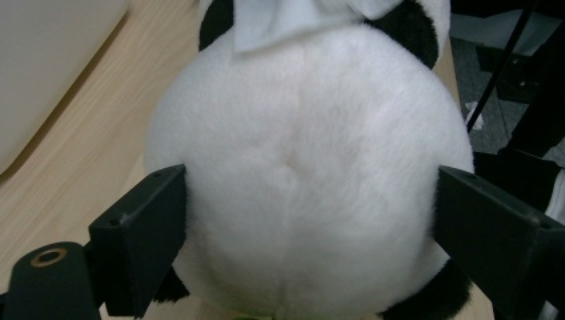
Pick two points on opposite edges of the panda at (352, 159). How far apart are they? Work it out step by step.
Real size ≈ 10.8 cm
Edges: (145, 159), (471, 159)
Size in pixels = 471 - 145 = 326 px
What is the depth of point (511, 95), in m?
1.12
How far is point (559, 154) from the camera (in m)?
0.98
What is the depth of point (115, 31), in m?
0.29
